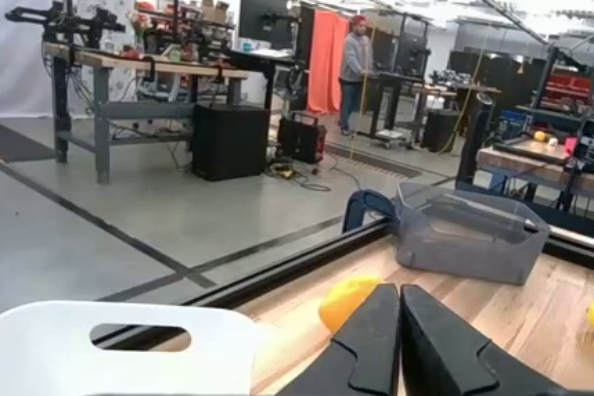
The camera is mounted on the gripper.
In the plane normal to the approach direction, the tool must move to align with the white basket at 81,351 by 18 centimetres left and 10 centimetres down.
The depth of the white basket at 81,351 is 27 centimetres.
